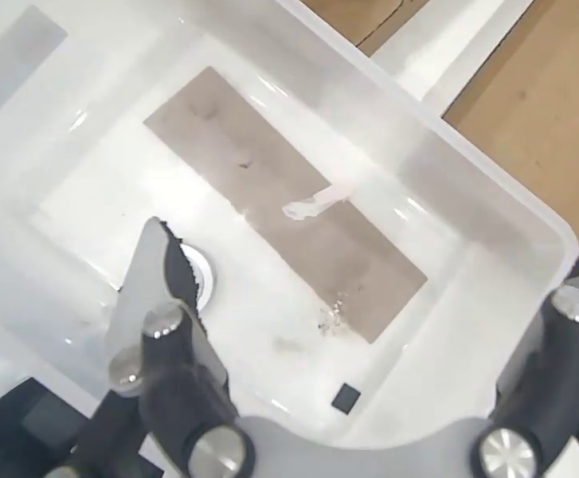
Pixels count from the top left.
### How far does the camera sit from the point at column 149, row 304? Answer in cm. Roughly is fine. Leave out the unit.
10

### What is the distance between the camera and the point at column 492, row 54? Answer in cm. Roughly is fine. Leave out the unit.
27

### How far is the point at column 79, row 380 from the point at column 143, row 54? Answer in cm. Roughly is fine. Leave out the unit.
20

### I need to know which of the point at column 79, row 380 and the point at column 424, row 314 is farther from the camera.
point at column 424, row 314

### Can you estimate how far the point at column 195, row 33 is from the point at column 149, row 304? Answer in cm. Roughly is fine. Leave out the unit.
23

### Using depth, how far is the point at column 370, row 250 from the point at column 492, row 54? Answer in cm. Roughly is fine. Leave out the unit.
19

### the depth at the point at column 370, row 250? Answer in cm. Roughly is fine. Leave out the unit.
27

